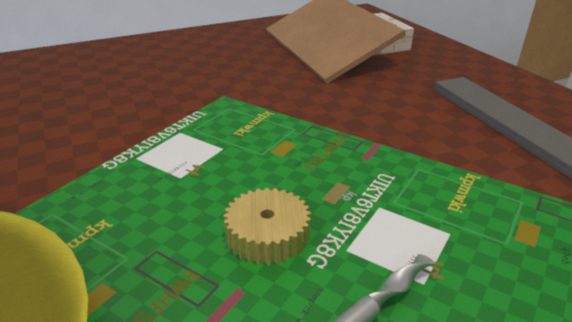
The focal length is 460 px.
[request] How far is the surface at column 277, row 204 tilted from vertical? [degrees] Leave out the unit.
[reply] 90
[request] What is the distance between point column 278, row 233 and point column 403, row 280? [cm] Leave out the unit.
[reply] 7
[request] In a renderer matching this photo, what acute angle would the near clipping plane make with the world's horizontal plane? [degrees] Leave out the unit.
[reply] 57
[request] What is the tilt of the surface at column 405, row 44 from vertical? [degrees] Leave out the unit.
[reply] 0
